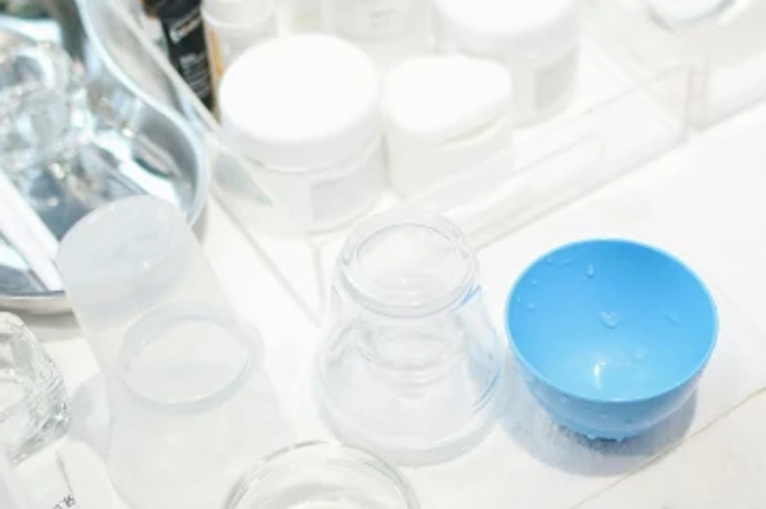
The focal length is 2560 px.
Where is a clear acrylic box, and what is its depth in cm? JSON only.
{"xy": [493, 187], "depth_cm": 113.5}
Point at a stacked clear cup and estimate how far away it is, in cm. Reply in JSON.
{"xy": [168, 359], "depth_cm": 105.4}
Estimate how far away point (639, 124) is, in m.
1.181
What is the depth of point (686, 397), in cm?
102.9
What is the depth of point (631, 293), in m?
1.075
